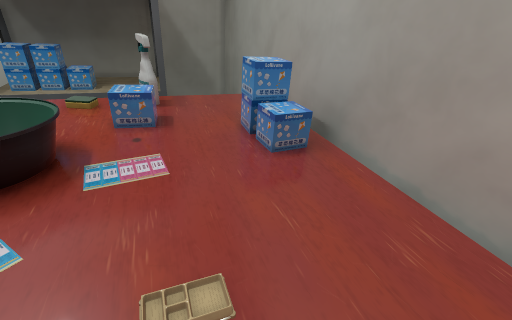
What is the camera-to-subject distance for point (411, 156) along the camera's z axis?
65.5cm

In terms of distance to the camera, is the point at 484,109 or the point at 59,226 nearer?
the point at 59,226

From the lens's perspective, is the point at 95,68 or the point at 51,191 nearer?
the point at 51,191

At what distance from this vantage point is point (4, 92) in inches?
55.27

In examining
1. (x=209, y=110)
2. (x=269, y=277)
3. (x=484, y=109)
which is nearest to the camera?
(x=269, y=277)

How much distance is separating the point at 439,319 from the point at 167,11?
7.020 ft

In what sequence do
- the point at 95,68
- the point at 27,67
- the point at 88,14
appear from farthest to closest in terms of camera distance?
the point at 95,68
the point at 88,14
the point at 27,67

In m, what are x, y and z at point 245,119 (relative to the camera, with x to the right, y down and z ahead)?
(-0.037, -0.143, 0.915)

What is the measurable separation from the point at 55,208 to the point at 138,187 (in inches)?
5.93

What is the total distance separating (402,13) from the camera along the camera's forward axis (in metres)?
0.632

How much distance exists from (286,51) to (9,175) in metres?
1.050

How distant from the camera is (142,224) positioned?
1.570 ft

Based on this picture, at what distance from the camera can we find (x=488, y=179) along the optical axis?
0.506 m

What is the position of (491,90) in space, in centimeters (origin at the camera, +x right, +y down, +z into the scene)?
(43.9, -13.0, 48.5)

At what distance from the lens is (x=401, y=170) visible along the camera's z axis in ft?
2.253

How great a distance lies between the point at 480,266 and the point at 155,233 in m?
0.562

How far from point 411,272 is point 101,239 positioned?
1.696ft

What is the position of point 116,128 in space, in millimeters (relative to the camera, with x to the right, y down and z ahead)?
(-461, -104, 860)

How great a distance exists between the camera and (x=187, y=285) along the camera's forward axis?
35.8 centimetres

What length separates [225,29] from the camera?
2.015m

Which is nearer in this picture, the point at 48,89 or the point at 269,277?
the point at 269,277

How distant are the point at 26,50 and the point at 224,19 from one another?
1256 millimetres

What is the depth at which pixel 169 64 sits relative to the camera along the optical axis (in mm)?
2000
